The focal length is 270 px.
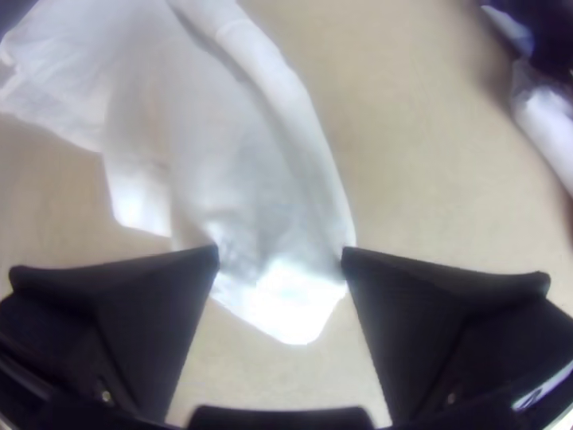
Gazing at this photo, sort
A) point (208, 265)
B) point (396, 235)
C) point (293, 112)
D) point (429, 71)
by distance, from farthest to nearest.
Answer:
point (429, 71)
point (396, 235)
point (293, 112)
point (208, 265)

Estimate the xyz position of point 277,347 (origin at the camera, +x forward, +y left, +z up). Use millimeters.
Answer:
(130, 4, -69)

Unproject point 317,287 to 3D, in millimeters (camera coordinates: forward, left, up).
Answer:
(100, -11, -27)

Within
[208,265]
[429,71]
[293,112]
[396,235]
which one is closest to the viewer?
[208,265]

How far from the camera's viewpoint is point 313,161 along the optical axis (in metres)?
0.11

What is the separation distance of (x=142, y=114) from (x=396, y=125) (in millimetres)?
148

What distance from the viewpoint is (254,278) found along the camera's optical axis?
0.314 feet

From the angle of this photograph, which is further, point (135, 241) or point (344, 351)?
point (135, 241)

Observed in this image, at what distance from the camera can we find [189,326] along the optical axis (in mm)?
84

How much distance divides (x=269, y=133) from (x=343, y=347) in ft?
0.36

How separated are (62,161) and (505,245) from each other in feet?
1.11

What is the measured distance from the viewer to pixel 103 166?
0.553ft

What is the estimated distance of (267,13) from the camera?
0.612ft

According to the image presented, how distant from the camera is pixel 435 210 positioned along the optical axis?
0.14 m

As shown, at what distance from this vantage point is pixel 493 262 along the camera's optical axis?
0.405ft

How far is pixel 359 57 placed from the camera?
164mm

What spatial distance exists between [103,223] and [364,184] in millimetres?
170

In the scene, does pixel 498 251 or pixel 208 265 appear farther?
pixel 498 251

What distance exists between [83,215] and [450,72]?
0.958 ft

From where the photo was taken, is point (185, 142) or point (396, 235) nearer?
point (185, 142)

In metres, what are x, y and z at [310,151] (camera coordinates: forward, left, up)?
(0.115, -0.010, 0.027)

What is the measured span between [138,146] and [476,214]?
191 millimetres

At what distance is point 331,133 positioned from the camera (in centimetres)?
15.3
